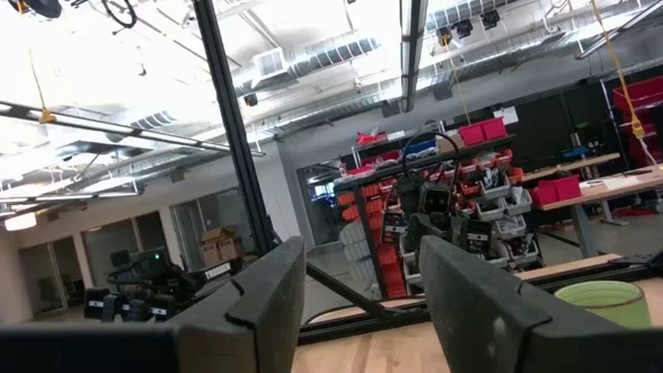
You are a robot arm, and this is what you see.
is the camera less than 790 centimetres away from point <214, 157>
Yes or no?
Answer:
yes
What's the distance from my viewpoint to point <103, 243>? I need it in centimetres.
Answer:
It's about 480.7 centimetres away.
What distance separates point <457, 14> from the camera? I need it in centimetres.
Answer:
Roughly 347.7 centimetres.
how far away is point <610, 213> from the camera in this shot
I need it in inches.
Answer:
I'd estimate 143.0 inches.
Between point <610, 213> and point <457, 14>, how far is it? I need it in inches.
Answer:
approx 97.7 inches
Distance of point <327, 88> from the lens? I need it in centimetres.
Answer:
458.4 centimetres or so.
